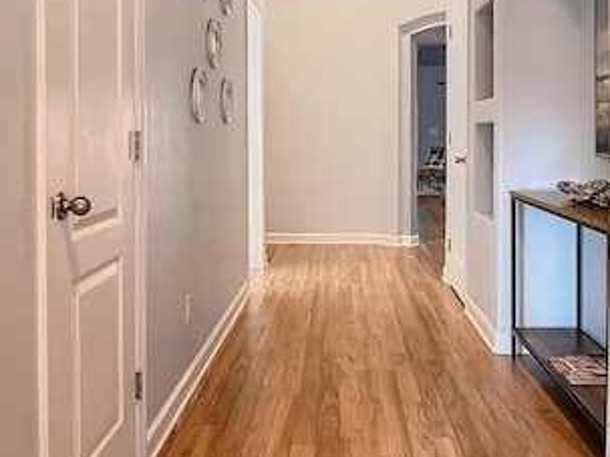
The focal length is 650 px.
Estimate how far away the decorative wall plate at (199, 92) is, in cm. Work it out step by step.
Edge pixels: (199, 67), (196, 123)
True size ≈ 25.4 cm
Size in the image = √((199 − 196)² + (123 − 67)²) = 56 px
Depth = focal length × true size ÷ size in the image = 650 × 25.4 ÷ 56 = 294.8 cm
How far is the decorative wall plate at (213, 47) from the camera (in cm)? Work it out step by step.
Edge pixels: (213, 18), (213, 69)
True size ≈ 25.1 cm
Size in the image = 69 − 18 = 51 px
Depth = focal length × true size ÷ size in the image = 650 × 25.1 ÷ 51 = 319.9 cm
